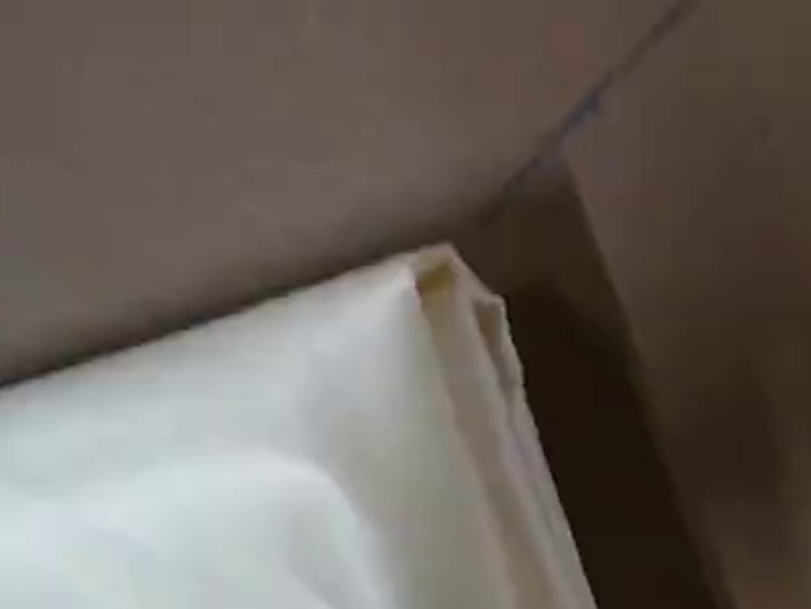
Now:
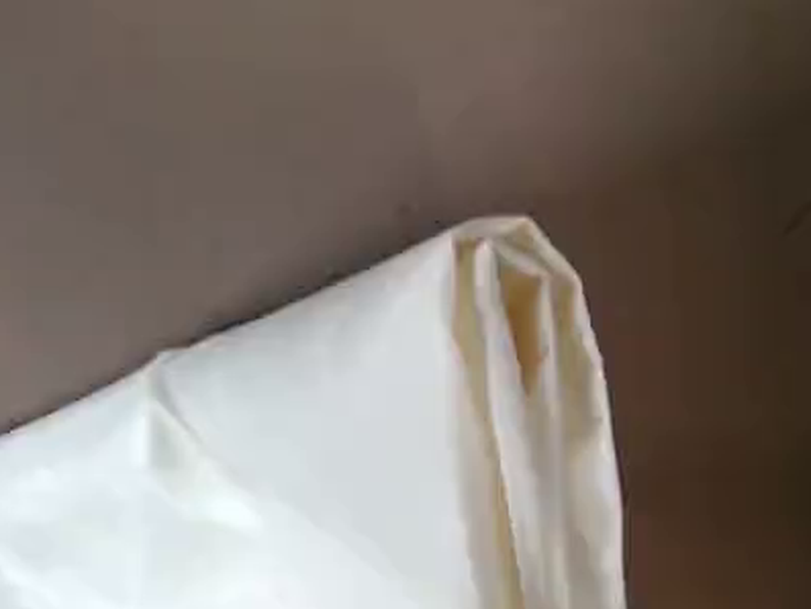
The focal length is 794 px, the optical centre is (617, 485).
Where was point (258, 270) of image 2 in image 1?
out of view
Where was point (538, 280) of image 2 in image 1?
moved
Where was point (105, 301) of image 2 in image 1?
out of view
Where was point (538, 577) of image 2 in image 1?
moved
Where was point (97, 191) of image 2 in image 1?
out of view
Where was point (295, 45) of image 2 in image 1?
out of view
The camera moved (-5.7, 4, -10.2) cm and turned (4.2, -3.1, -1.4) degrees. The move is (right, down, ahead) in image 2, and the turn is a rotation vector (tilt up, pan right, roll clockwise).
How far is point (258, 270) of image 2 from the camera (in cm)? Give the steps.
Same point in image 1: out of view, so can't triangulate
Depth by eye ≈ 27.2 cm
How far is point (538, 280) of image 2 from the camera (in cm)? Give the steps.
Same point in image 1: it moved, so can't triangulate
Depth by eye ≈ 17.0 cm
